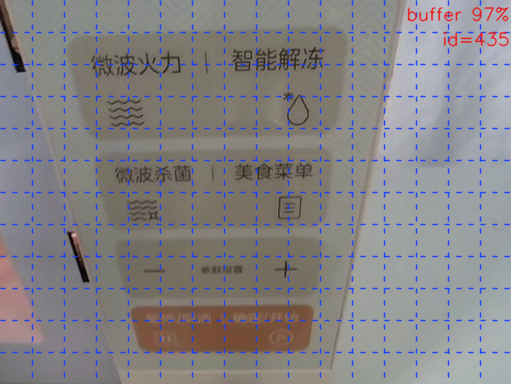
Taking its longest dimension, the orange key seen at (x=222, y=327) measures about 2.3 inches.
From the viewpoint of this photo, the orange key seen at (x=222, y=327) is 5.6 inches away.
